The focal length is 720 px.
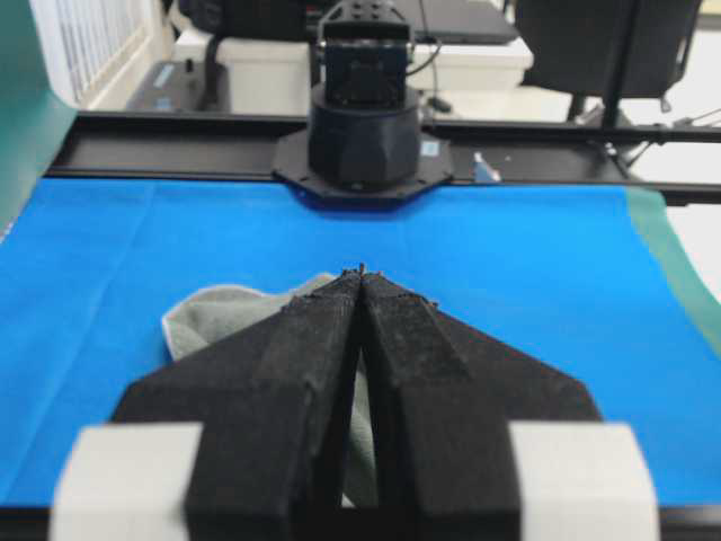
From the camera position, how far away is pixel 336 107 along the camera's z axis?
28.31 inches

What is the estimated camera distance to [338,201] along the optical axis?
75.0cm

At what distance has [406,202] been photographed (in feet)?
2.492

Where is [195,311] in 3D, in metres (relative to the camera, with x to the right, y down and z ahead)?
(-0.123, 0.037, 0.579)

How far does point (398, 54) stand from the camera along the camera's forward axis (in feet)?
2.263

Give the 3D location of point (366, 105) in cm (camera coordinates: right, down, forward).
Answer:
(1.9, -16.2, 72.1)

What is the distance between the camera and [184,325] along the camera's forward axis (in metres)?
0.572

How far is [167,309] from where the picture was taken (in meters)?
0.618

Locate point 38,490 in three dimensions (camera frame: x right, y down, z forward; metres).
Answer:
(-0.196, 0.142, 0.452)

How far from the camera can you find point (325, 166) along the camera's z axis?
0.758m

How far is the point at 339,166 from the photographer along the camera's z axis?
0.743m

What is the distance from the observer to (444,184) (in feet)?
2.583

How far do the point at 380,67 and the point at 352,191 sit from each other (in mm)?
128
